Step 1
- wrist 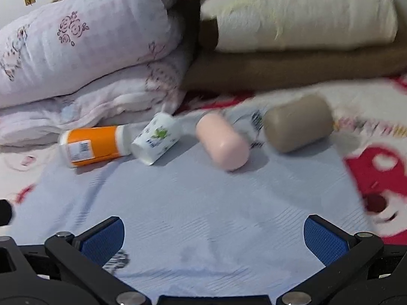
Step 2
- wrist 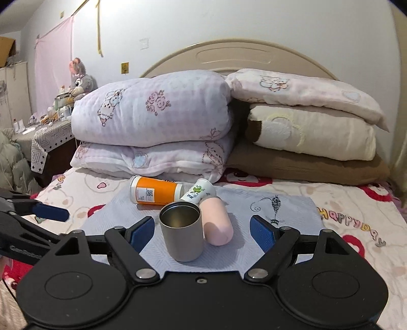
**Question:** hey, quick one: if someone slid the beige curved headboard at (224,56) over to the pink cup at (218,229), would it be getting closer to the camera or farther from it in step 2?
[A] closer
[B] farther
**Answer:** A

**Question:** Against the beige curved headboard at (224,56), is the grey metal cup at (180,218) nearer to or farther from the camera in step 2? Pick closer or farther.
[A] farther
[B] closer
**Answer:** B

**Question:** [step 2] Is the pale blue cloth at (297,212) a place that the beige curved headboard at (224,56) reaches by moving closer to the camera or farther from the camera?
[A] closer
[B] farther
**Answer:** A

